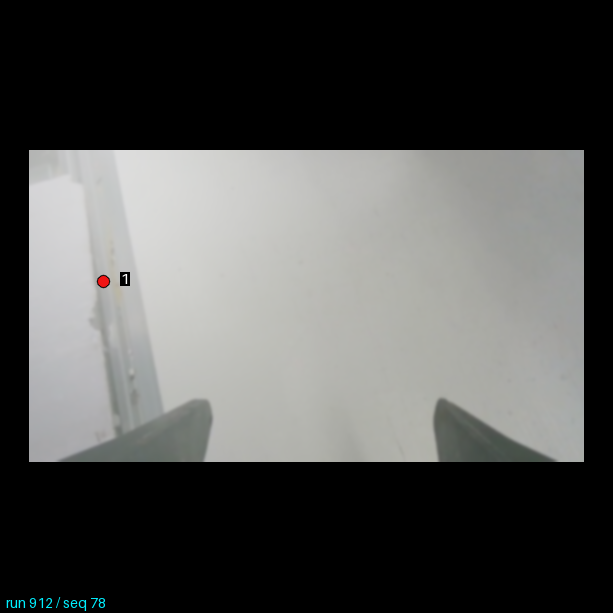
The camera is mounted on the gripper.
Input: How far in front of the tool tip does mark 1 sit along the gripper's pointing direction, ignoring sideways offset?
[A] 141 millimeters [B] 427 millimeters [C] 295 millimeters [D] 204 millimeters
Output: [D] 204 millimeters
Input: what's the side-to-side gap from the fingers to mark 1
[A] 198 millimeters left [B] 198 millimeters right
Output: [A] 198 millimeters left
